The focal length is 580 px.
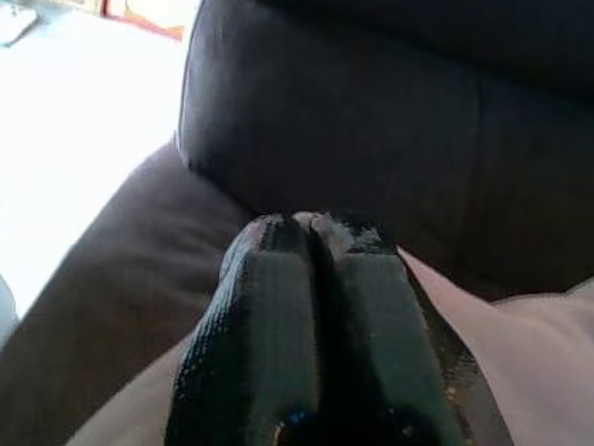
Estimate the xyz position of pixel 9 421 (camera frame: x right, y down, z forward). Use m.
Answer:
(-0.166, 0.114, 0.326)

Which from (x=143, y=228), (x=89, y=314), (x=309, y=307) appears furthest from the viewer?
(x=143, y=228)

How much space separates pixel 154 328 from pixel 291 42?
11.23 inches

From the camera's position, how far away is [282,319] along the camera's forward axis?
6.3 cm

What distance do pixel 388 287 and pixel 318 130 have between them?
18.55 inches

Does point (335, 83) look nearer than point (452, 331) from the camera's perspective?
No

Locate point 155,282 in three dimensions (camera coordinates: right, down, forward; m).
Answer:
(-0.111, 0.047, 0.449)

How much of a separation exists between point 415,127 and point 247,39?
177 millimetres

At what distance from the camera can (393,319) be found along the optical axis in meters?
0.064

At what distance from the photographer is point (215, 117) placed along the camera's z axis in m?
0.552

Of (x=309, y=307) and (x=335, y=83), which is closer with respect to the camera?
(x=309, y=307)

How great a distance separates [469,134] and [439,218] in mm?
83

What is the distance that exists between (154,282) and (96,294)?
0.149 ft

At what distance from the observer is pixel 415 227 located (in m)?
0.556

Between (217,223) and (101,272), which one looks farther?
(217,223)

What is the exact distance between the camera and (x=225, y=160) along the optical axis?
560mm

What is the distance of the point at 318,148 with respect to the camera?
0.534 meters

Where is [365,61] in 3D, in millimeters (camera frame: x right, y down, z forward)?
(62, -148, 527)

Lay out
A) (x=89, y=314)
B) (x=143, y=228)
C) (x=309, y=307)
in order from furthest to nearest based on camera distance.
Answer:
(x=143, y=228)
(x=89, y=314)
(x=309, y=307)

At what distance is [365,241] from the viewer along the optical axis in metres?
0.080

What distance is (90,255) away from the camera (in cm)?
46.7

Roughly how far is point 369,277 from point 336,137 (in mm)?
471

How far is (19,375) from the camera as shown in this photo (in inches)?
14.03
